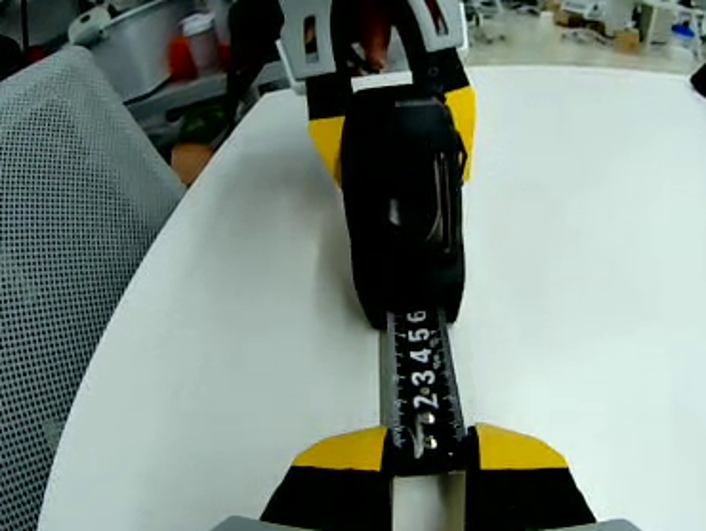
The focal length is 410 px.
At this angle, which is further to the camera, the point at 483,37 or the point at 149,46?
the point at 483,37

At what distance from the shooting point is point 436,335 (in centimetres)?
14.8

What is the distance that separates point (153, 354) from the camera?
18.1cm

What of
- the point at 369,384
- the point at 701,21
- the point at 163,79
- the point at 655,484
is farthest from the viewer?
the point at 701,21

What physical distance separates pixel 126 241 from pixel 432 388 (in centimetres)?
23.9

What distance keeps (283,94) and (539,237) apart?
1.262 feet

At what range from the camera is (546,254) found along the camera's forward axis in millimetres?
187

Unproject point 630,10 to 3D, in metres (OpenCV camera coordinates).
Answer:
(2.675, -2.547, 2.721)

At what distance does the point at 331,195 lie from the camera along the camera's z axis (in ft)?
0.86

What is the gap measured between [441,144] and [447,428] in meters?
0.10

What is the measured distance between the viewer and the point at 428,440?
0.375 feet

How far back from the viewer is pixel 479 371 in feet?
0.48

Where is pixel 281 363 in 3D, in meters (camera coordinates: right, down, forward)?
(-0.031, 0.042, 0.167)

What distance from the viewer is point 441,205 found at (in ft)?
0.46

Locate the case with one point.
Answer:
[403,201]

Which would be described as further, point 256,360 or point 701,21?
point 701,21

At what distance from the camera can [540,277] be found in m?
0.18

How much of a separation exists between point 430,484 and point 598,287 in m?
0.12
